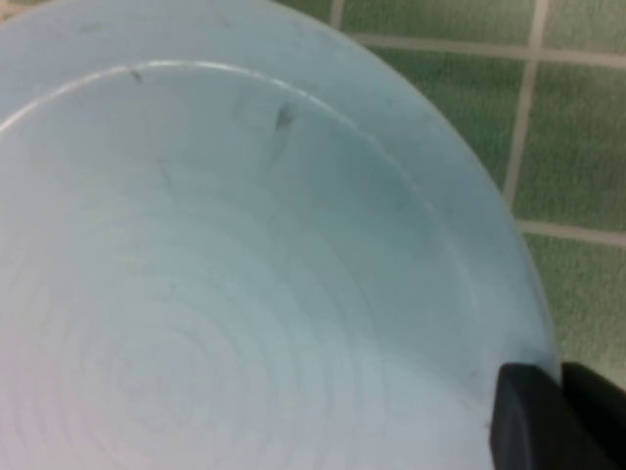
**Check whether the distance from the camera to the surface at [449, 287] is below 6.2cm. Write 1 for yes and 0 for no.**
0

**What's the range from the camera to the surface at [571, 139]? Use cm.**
14.9cm

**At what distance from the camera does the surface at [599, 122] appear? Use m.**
0.147m

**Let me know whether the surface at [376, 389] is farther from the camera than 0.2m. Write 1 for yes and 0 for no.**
0

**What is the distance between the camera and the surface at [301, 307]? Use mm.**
139mm

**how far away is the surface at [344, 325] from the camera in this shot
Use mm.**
137mm

